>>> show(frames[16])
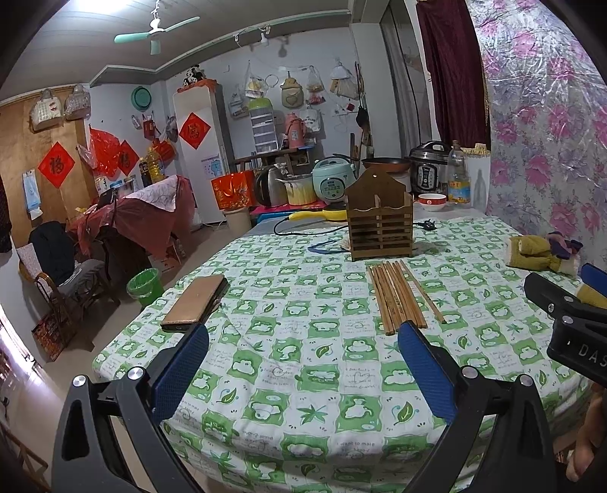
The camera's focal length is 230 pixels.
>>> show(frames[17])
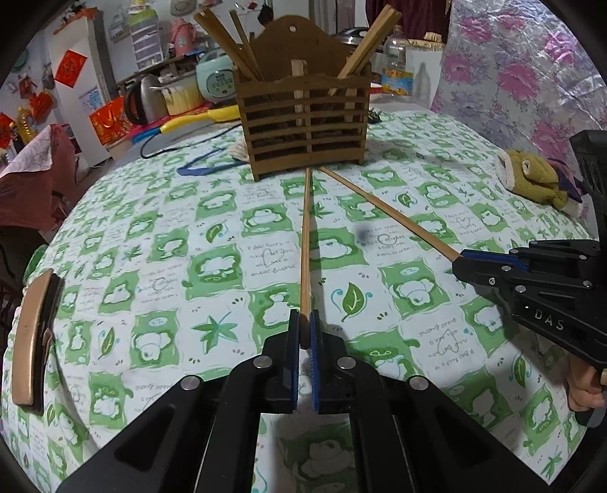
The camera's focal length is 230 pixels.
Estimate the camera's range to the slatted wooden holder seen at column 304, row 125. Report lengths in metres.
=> 0.225 m from the camera.
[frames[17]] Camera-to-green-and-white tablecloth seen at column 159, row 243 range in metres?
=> It's about 0.194 m away.
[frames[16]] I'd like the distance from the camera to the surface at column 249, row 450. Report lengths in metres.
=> 0.167 m from the camera.
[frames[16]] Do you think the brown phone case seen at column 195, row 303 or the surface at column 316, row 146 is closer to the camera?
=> The nearer one is the brown phone case seen at column 195, row 303.
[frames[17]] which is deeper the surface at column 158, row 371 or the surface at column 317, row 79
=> the surface at column 317, row 79
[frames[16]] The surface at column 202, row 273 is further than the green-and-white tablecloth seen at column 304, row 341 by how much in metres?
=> 0.268 m behind.
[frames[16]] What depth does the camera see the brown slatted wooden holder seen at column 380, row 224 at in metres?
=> About 0.475 m from the camera.
